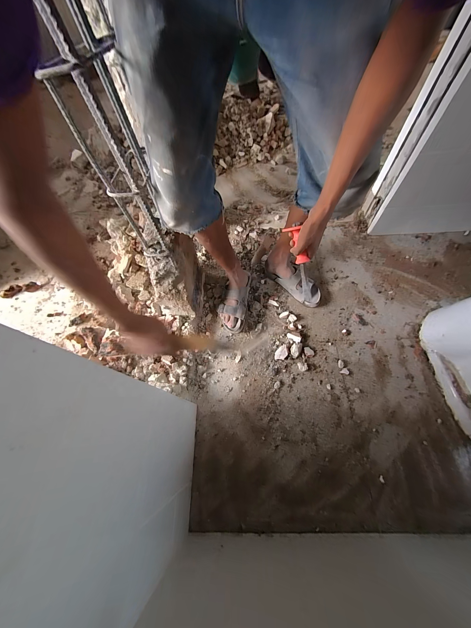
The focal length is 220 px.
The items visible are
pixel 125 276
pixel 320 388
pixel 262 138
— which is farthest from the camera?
pixel 262 138

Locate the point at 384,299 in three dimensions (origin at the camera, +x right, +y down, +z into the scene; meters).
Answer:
(0.587, -0.056, 0.852)

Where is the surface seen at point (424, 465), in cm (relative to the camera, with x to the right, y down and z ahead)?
(52.8, 42.5, 60.5)

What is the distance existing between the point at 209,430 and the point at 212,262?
66.7cm

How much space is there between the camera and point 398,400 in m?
0.683

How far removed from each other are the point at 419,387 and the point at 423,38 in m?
0.802

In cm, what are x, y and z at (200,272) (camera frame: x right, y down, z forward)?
(-14.5, -17.2, 89.6)

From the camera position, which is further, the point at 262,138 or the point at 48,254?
the point at 262,138

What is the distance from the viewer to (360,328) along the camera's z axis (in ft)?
2.615

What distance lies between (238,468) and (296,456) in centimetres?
17.2

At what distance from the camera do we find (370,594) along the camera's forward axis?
0.609 meters

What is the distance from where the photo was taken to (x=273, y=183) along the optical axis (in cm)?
118.2

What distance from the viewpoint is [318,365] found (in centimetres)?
74.9

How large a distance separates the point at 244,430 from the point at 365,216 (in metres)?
1.051

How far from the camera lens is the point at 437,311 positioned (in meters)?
0.769

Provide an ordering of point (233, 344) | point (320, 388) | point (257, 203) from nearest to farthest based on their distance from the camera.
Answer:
point (320, 388) < point (233, 344) < point (257, 203)

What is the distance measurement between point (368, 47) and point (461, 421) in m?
0.908

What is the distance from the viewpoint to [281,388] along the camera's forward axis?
72.1cm

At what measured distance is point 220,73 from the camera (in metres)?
0.391

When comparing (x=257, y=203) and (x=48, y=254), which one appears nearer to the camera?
(x=48, y=254)

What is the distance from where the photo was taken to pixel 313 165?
477mm

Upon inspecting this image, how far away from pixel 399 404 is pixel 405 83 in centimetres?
76.3
